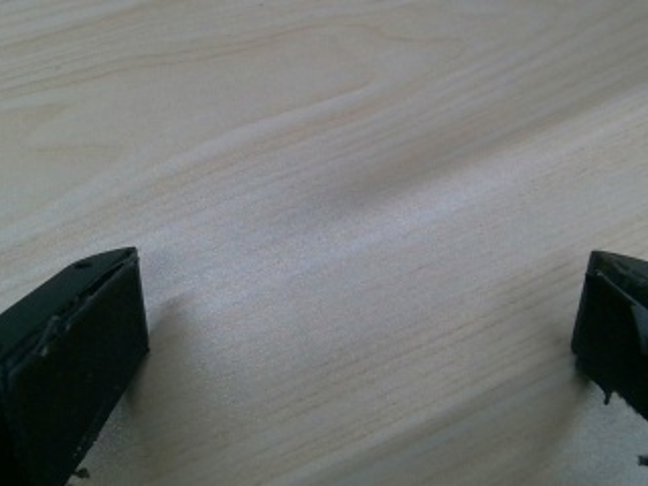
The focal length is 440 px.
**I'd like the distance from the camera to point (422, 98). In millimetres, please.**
It's roughly 153 mm from the lens.

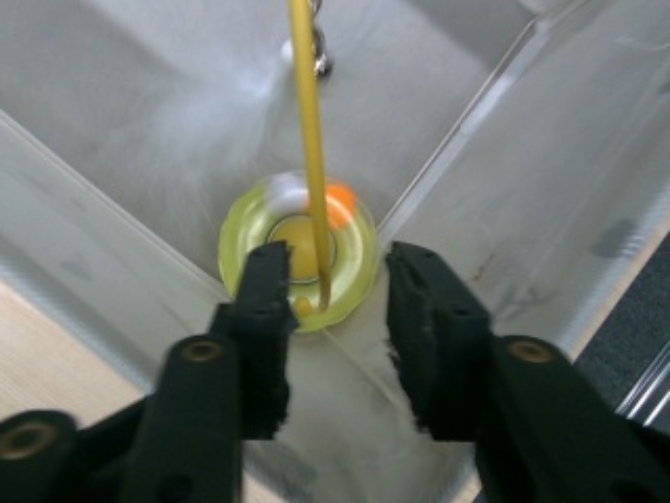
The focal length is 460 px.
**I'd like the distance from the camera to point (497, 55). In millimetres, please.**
It's roughly 307 mm from the lens.

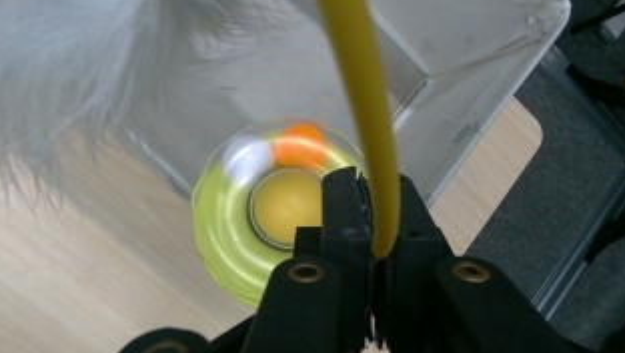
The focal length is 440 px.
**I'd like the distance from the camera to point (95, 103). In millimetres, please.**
It's roughly 416 mm from the lens.

